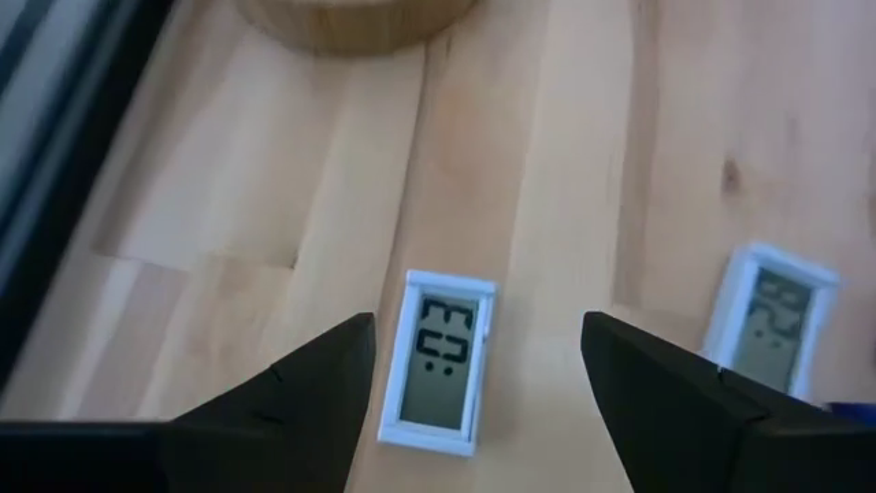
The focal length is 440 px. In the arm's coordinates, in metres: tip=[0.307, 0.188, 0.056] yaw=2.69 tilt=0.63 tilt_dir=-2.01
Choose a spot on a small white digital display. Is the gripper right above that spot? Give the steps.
Small white digital display: pixel (438, 359)
Where the gripper would land: (472, 344)
Error right in the picture ≈ -0.012 m
Error up in the picture ≈ -0.006 m
Picture right, in the arm's axes = (cos(yaw), sin(yaw)) = (cos(2.69), sin(2.69)) = (-0.900, 0.436)
Picture up, in the arm's axes = (-sin(yaw), cos(yaw)) = (-0.436, -0.900)
Move = error right × picture right + error up × picture up = -0.012 × (-0.900, 0.436) + (-0.006) × (-0.436, -0.900) = (0.013, 0.000) m
Target = tip + move = (0.307, 0.188) + (0.013, 0.000) = (0.320, 0.188) m
Distance to move = √(0.013² + 0.000²) = 0.013 m
Lined up (within 0.02 m)? 0.013 < 0.02, so yes
